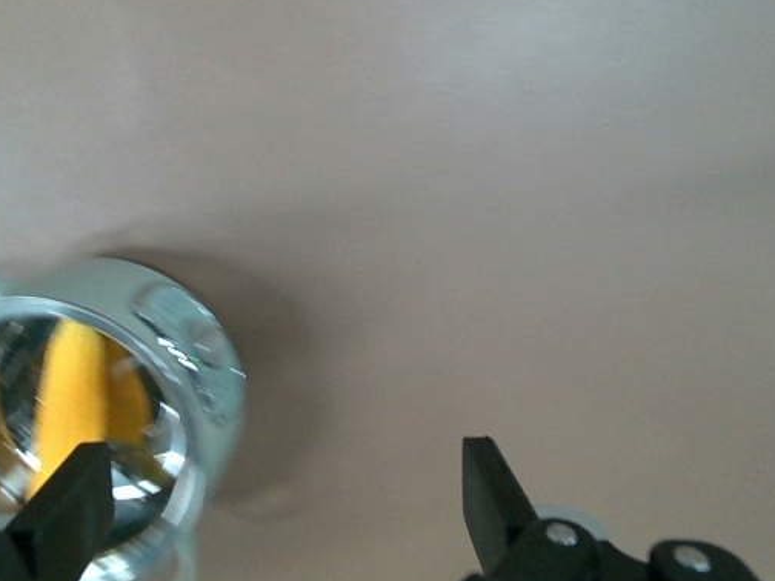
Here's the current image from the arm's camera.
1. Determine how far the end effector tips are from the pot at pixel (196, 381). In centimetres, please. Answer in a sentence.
The pot at pixel (196, 381) lies roughly 30 centimeters from the fingertips.
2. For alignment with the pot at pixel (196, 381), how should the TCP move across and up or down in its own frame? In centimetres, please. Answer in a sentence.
Aligning the claw with the pot at pixel (196, 381) in the end effector's frame takes 9 centimeters left and 9 centimeters down.
